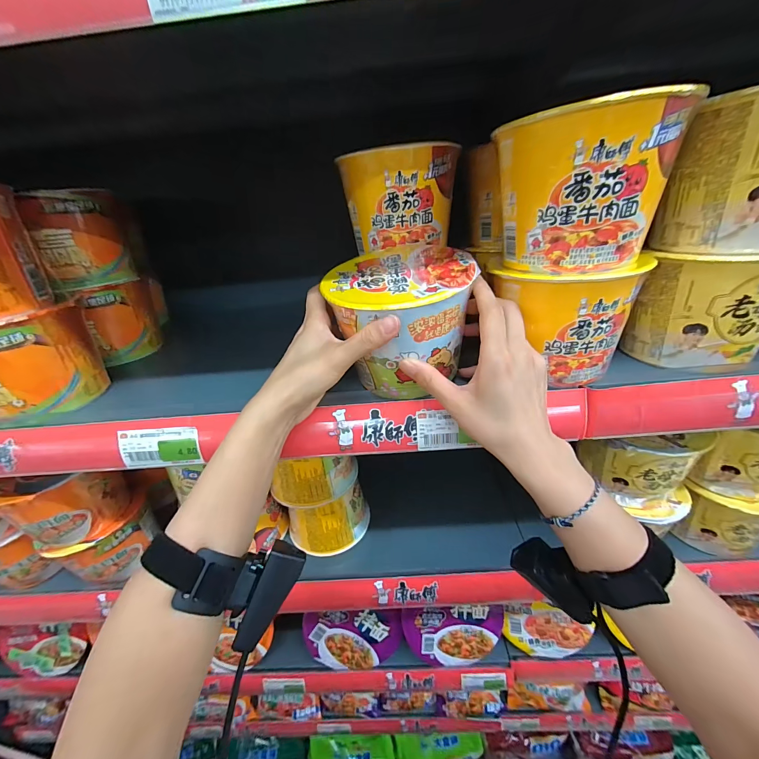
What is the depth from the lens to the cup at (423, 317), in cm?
30.3
